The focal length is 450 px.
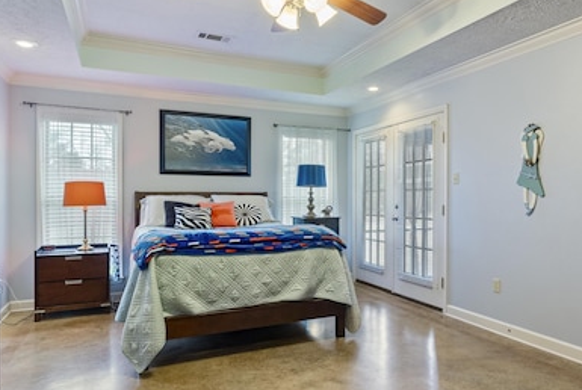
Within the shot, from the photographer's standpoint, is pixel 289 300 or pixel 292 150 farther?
pixel 292 150

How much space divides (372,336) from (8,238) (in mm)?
3719

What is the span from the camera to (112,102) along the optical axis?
524 cm

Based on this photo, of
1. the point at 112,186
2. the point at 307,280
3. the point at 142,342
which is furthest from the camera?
the point at 112,186

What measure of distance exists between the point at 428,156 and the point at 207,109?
2.71m

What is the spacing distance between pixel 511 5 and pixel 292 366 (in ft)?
9.15

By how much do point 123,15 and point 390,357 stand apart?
351 cm

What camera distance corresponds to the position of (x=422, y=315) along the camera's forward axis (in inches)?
167

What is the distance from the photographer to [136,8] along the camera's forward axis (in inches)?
151

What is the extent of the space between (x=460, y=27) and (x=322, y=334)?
2.65 meters

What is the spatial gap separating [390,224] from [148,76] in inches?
121

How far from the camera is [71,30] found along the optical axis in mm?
3649

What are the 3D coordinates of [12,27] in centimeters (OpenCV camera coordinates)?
(-199, -121, 355)

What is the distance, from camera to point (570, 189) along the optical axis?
307 cm

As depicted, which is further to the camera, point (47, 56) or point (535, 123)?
point (47, 56)

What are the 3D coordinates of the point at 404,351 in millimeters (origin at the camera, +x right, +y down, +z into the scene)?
(858, 1175, 3262)

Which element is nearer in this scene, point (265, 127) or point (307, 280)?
point (307, 280)

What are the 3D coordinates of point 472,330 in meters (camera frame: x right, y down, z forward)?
(1.59, 1.19, 3.74)

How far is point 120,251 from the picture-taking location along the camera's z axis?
5147mm

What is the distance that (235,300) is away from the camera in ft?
11.0

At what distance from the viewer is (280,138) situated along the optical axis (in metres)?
5.89

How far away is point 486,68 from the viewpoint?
3.83 metres

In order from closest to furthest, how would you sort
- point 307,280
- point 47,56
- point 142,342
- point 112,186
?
1. point 142,342
2. point 307,280
3. point 47,56
4. point 112,186
